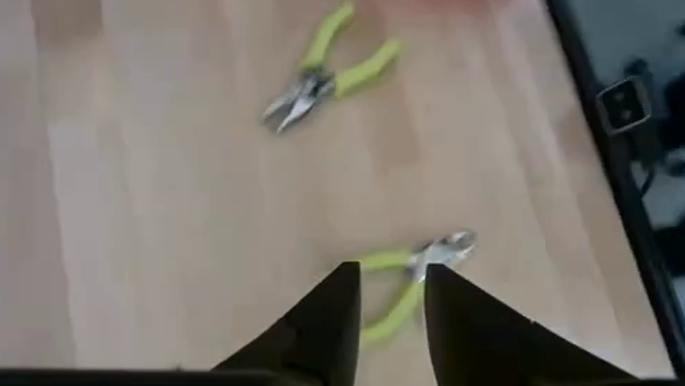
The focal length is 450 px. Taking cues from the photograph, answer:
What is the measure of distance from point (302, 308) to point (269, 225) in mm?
273

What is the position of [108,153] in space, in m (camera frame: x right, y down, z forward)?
(-0.170, -0.029, 0.329)

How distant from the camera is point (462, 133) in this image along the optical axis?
0.413 m

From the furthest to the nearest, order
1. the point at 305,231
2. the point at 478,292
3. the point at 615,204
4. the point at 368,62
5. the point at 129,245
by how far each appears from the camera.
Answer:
1. the point at 615,204
2. the point at 368,62
3. the point at 305,231
4. the point at 129,245
5. the point at 478,292

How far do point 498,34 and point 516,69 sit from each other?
40mm

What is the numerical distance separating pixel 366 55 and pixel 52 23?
9.81 inches

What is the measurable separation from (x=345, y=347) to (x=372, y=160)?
31.5 centimetres

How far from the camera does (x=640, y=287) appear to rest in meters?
0.422

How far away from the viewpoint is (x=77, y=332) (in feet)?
0.966

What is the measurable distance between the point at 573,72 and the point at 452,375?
472mm

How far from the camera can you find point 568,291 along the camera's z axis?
40.0 cm

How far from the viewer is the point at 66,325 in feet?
0.963

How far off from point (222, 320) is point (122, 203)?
0.361 feet

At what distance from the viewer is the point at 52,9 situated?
0.346m

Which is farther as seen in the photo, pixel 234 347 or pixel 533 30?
pixel 533 30

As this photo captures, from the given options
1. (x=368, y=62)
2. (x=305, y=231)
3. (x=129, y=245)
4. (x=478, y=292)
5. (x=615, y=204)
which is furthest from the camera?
(x=615, y=204)

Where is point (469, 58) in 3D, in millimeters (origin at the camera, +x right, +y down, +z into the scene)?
(122, -130, 437)

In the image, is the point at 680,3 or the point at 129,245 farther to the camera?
the point at 680,3

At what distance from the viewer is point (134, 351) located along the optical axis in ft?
0.983

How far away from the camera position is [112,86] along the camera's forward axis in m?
0.343

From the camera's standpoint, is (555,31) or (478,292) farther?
(555,31)

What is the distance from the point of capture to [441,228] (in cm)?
38.3

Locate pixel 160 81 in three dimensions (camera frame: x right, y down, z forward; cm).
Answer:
(-14.1, -8.6, 35.3)
